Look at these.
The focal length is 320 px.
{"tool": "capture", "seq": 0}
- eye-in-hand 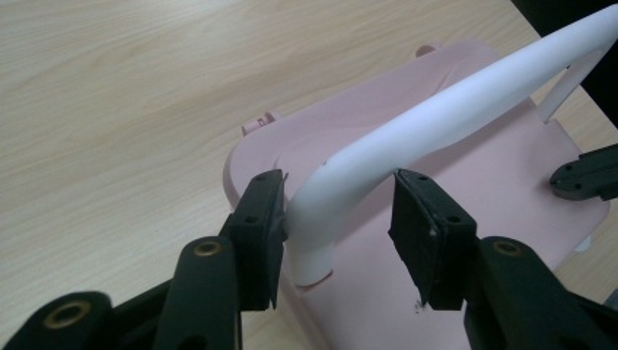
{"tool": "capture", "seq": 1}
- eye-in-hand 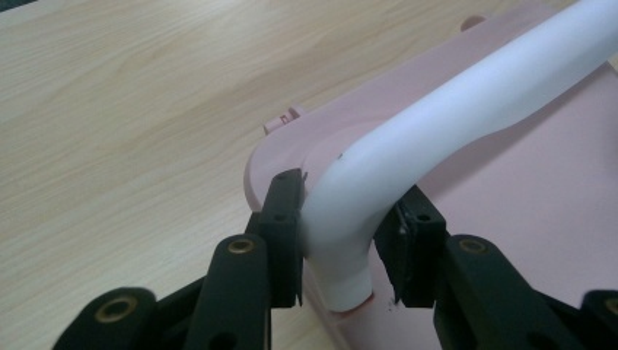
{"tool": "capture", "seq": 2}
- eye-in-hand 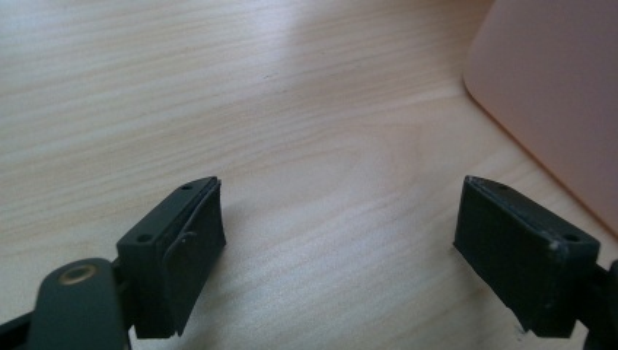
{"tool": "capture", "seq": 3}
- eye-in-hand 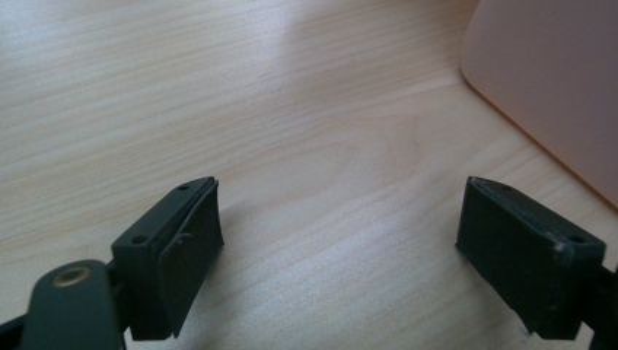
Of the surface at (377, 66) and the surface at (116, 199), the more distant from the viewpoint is the surface at (377, 66).
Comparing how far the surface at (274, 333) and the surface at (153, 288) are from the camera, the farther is the surface at (274, 333).
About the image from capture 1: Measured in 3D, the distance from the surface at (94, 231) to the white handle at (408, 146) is 10.8in.
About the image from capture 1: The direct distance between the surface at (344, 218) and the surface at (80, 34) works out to 14.1in.
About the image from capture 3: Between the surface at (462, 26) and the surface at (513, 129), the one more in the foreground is the surface at (513, 129).
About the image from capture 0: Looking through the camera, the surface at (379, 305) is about 5.1in away.
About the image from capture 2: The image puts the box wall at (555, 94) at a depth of 4.2in.
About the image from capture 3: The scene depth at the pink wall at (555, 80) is 4.1in.
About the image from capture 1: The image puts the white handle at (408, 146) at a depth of 3.4in.
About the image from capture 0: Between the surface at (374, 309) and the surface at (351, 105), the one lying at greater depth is the surface at (351, 105).
